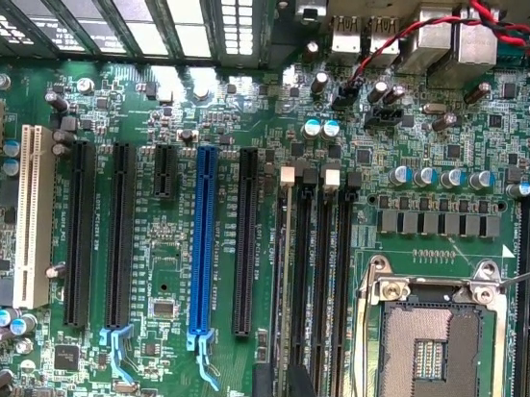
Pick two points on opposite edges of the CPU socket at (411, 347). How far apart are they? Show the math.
Physical span ≈ 7.8 cm
Opposite edges: (354, 345), (505, 352)
Apparent span = √((505 - 354)² + (352 - 345)²) = 151 px
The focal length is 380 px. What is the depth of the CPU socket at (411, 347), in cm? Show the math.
Distance = focal length · physical span / apparent span = 380 · 7.8 / 151 = 19.6 cm
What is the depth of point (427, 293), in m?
0.19
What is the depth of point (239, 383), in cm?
19.0
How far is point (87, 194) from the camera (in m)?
0.19
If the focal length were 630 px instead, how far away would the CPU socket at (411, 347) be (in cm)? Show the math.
Distance = focal length · physical span / apparent span = 630 · 7.8 / 151 = 32.5 cm
